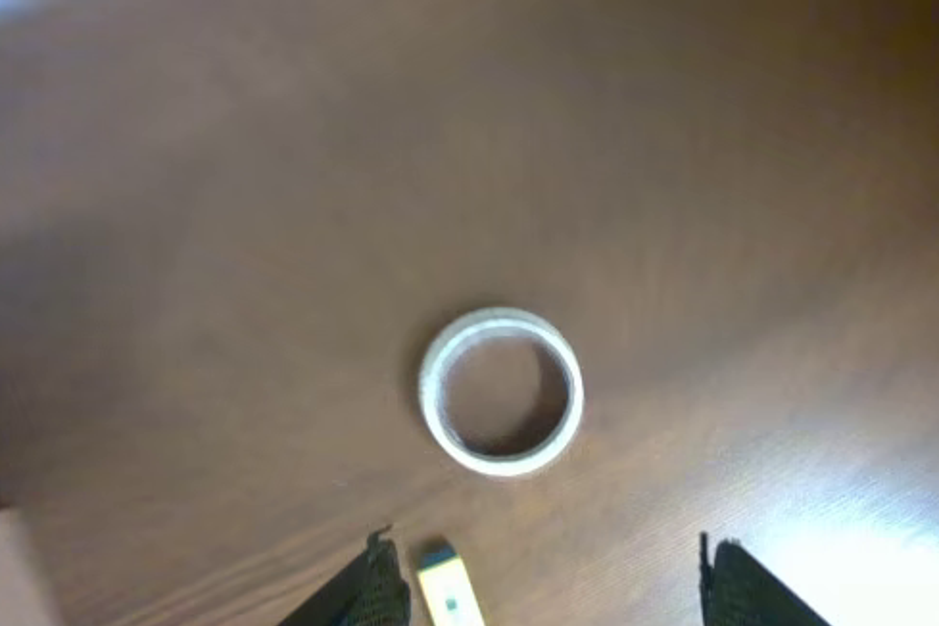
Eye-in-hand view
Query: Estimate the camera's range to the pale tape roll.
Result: Around 37.1cm
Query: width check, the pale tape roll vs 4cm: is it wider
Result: Yes
